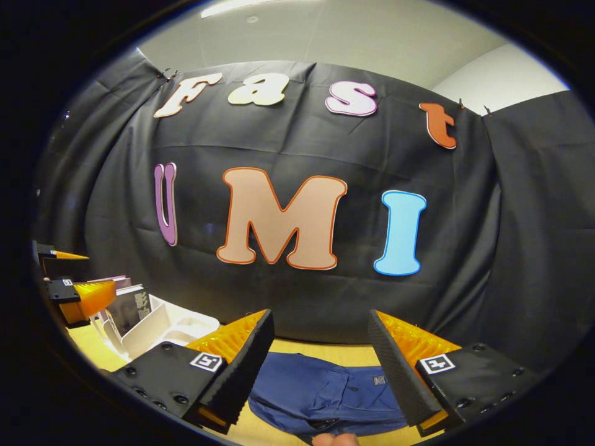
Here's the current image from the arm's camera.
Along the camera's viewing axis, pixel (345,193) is 57.2 centimetres out.
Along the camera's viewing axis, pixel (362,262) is 56.4 centimetres out.
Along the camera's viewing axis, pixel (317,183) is 57.0 centimetres out.
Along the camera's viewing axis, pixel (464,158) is 58.3 centimetres out.
